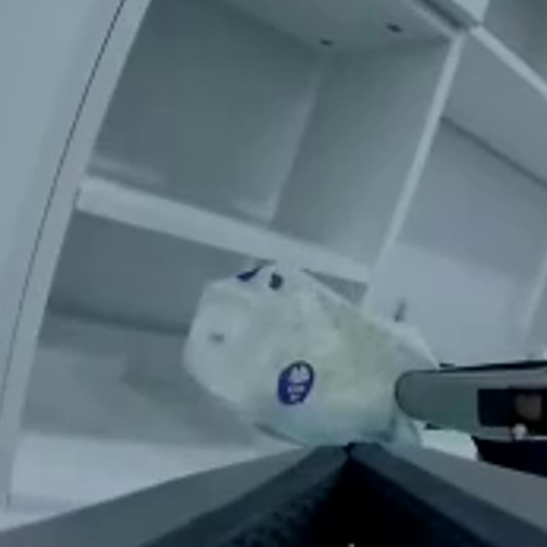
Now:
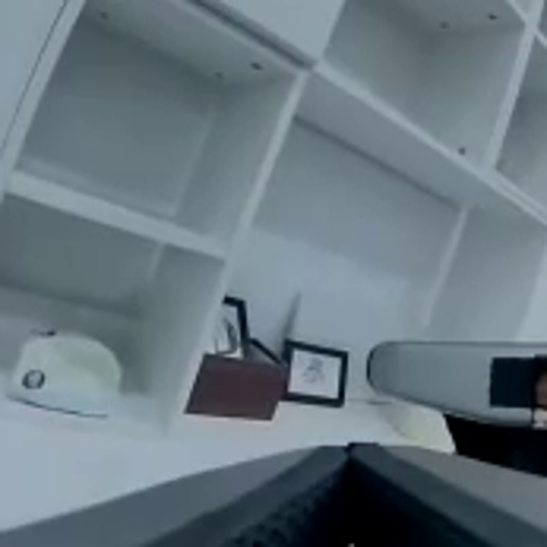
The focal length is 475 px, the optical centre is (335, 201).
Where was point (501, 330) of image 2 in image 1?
out of view
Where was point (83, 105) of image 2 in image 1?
[158, 85]
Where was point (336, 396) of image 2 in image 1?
hidden
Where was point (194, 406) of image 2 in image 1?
hidden
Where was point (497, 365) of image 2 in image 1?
moved
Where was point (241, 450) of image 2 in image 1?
hidden
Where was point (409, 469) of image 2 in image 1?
on the gripper
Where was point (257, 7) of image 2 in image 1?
out of view
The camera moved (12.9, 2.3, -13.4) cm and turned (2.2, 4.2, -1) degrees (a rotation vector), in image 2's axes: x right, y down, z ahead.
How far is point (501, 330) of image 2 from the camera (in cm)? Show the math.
Match in image 1: out of view, so can't triangulate
Depth by eye ≈ 102.5 cm
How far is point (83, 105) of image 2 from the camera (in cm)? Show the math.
Match in image 1: (158, 85)
Lens distortion: too large to triangulate
Depth by eye ≈ 64.3 cm
